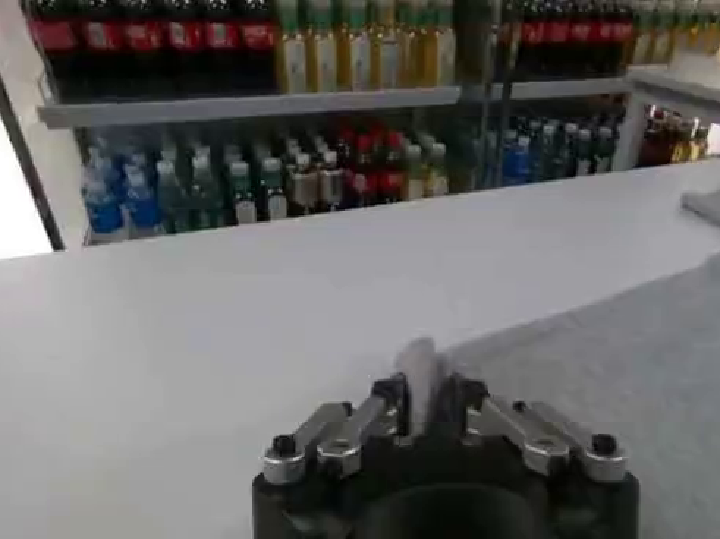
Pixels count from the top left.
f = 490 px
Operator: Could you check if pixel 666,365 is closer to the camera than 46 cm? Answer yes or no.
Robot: yes
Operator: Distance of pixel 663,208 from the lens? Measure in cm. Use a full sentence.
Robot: Looking through the camera, pixel 663,208 is about 40.9 cm away.
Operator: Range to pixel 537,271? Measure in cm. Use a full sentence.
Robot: The depth of pixel 537,271 is 31.9 cm.
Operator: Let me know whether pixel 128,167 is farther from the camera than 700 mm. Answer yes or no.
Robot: yes
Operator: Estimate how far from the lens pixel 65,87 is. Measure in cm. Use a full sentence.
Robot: In camera coordinates, pixel 65,87 has a depth of 96.8 cm.
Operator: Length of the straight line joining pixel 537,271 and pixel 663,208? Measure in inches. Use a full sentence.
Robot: The distance of pixel 537,271 from pixel 663,208 is about 7.2 in.
